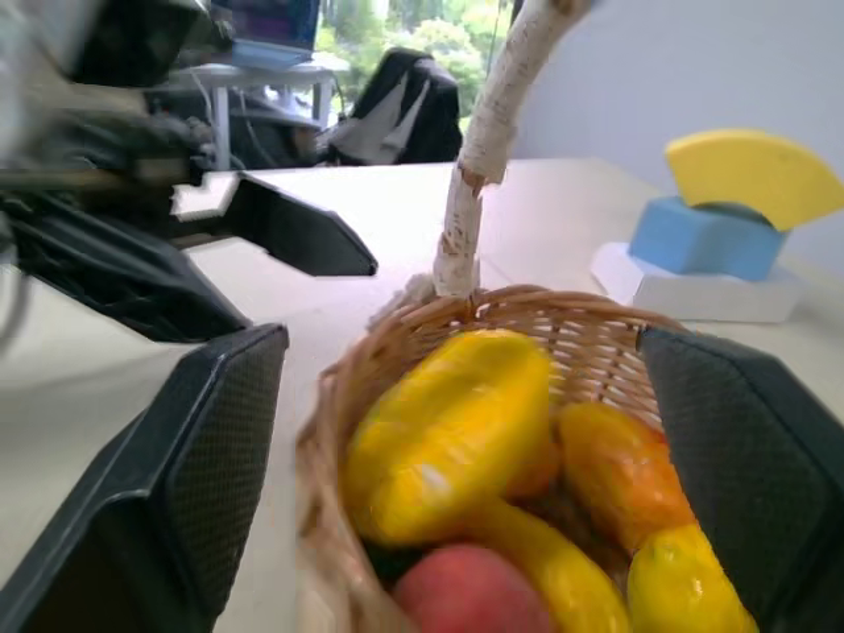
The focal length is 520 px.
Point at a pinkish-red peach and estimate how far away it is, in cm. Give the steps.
Position in the image: (467, 594)
Edges: (396, 588), (532, 588)
Size in the image = 532 - 396 = 136 px
Actual size ≈ 4.3 cm
Depth = focal length × actual size / size in the image = 520 × 4.3 / 136 = 16.4 cm
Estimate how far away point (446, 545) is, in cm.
17.7
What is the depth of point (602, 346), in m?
0.254
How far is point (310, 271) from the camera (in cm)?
20.5
